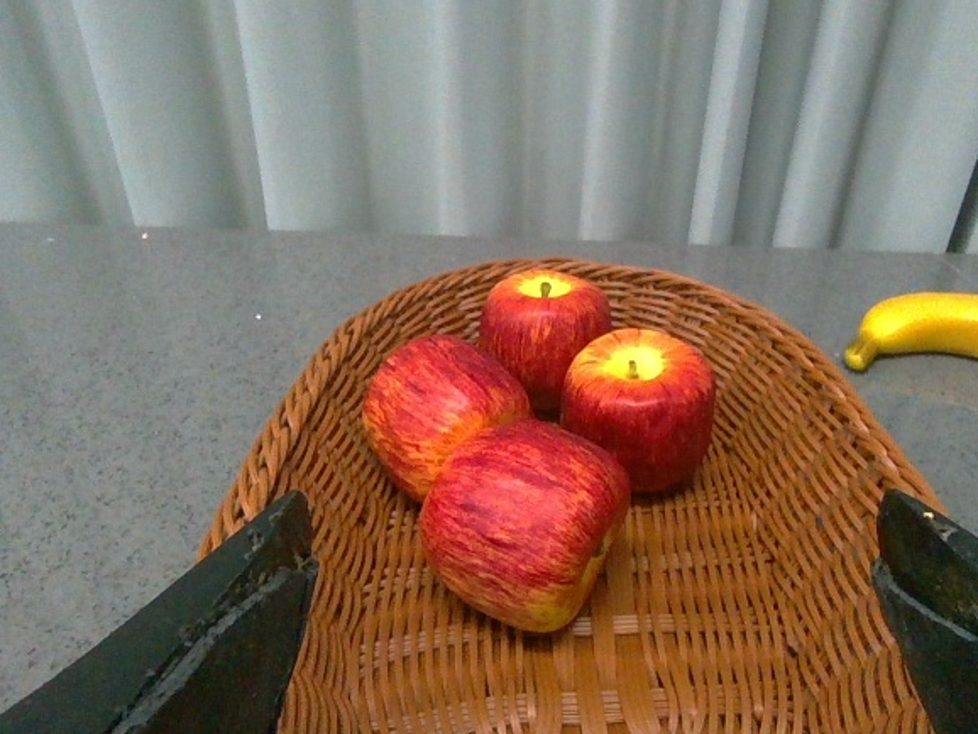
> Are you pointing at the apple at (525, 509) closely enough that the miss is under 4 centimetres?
No
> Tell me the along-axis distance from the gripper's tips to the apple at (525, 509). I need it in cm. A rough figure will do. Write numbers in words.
Nine centimetres
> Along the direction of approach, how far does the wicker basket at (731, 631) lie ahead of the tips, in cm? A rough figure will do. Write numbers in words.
Nine centimetres
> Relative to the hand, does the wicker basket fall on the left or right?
Right
